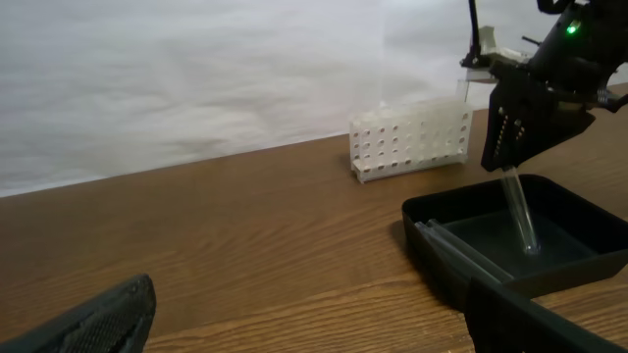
Looking through the camera, the rack at (411, 139) is about 477 mm away.
Relative to my fingers, the rack at (411, 139) is on my right.
